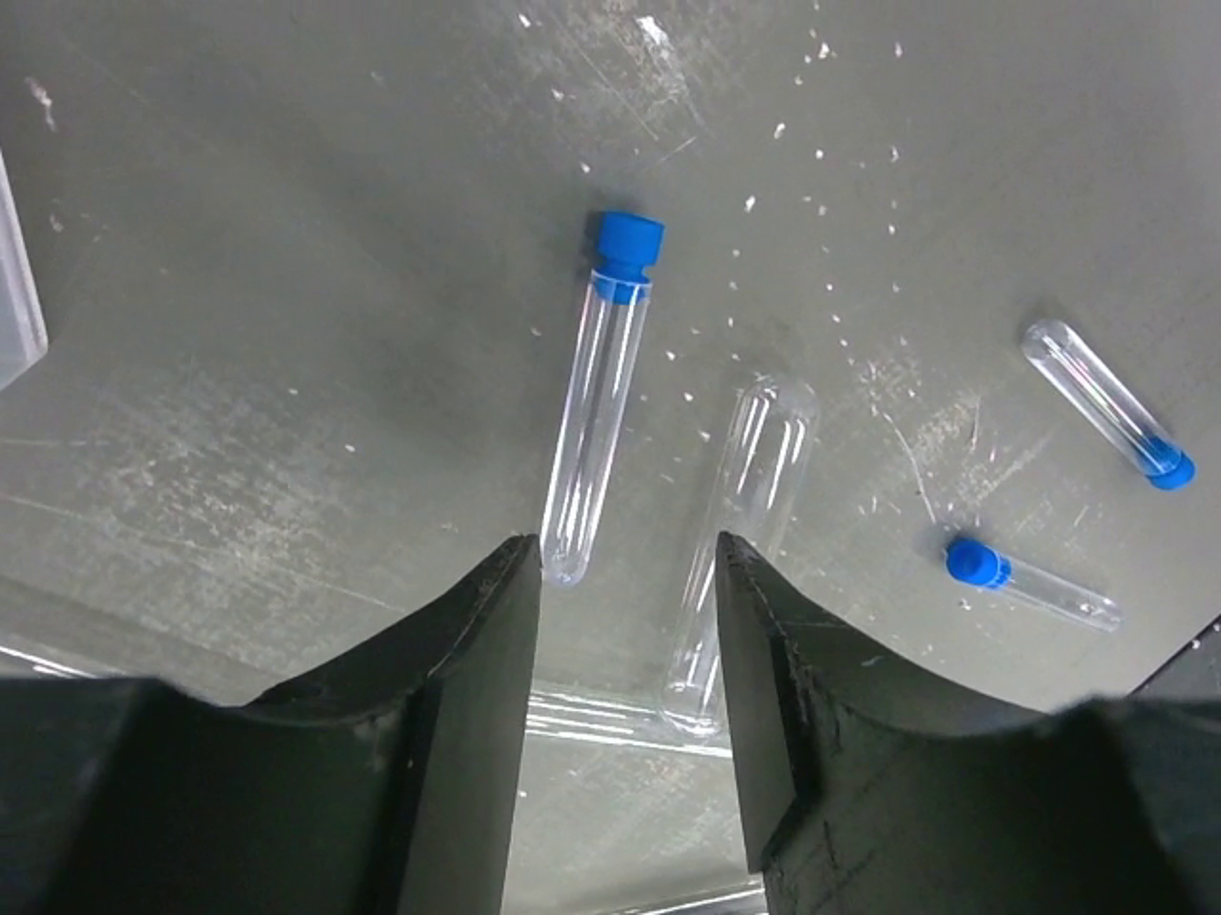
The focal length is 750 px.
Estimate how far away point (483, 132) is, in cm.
14.1
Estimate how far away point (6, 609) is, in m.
0.153
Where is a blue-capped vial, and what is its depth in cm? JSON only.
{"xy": [1054, 347], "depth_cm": 20.3}
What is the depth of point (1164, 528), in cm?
25.7
